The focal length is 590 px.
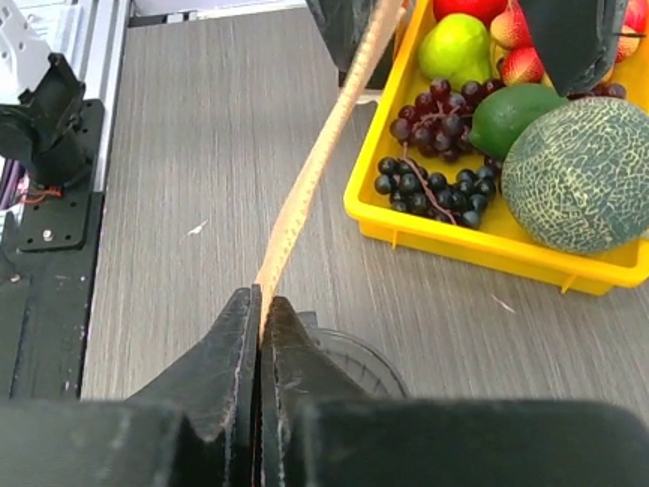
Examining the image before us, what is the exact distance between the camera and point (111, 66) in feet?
2.285

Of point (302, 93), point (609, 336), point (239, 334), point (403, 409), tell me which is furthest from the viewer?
point (302, 93)

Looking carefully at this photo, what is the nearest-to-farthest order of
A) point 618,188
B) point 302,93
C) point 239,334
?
point 239,334 → point 618,188 → point 302,93

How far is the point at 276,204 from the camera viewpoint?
58.8cm

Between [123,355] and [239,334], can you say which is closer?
[239,334]

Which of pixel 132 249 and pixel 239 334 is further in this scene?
pixel 132 249

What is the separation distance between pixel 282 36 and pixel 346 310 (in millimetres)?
369

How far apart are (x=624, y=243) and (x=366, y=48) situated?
37.4 cm

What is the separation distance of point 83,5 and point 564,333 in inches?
27.72

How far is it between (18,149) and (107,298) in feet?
0.531

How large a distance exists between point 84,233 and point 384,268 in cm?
29.7

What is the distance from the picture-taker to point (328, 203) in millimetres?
585

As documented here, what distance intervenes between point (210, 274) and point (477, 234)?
24.2cm

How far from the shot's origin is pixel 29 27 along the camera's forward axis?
47.7 cm

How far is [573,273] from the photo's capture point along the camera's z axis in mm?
481

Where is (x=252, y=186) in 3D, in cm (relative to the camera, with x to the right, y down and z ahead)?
(-7.5, -5.9, 60.0)

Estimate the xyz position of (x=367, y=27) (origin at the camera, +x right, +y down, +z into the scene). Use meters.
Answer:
(0.010, -0.053, 0.144)

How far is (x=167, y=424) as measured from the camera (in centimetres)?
3.8

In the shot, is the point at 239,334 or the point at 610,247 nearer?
the point at 239,334

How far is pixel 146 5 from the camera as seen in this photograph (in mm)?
803

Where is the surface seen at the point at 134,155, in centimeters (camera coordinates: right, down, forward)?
(-21.0, -9.7, 62.8)

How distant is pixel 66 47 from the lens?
71.8 centimetres

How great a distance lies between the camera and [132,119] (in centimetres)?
65.5
